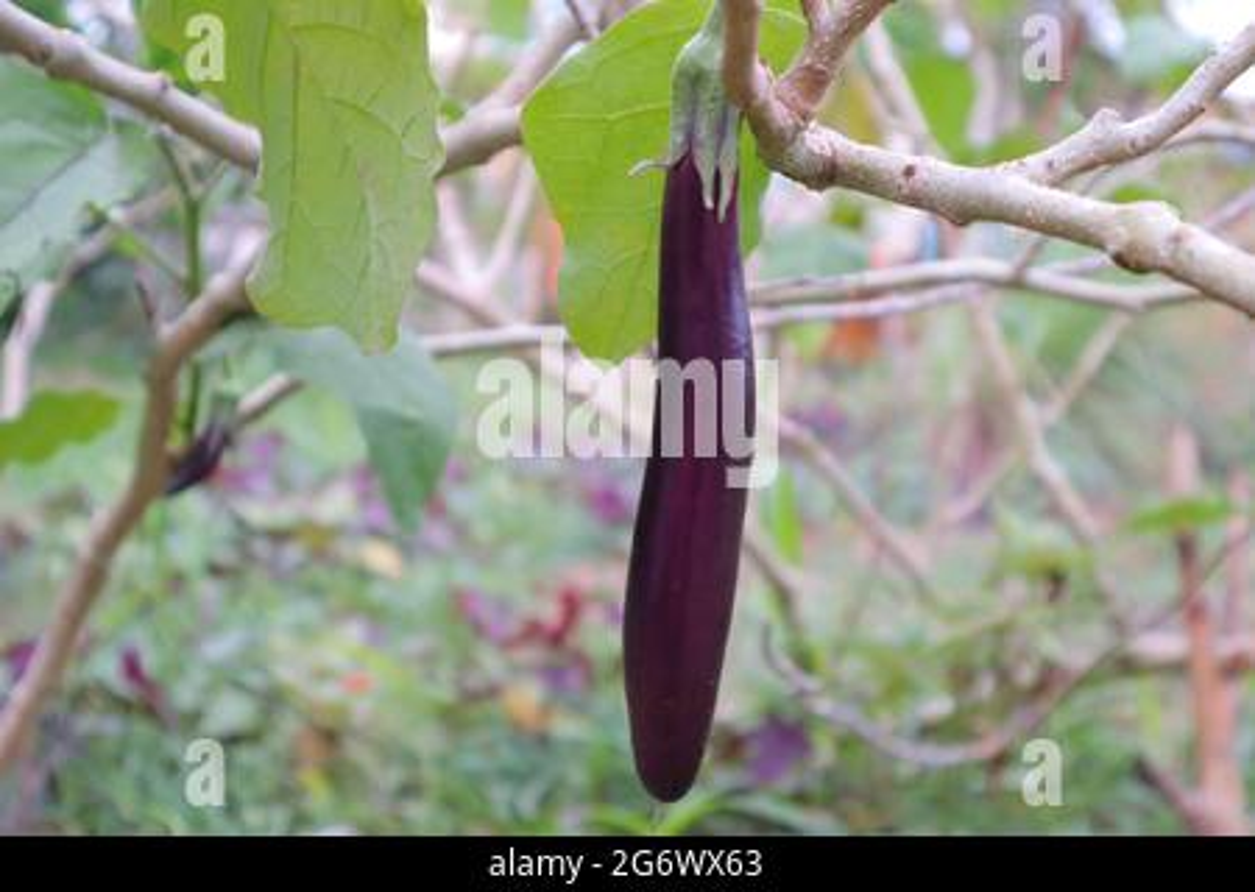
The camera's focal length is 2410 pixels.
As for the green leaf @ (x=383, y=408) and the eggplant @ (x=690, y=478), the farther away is the green leaf.
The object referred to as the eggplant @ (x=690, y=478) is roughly 23.2 cm long.
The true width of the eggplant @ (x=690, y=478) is 2.9 cm.
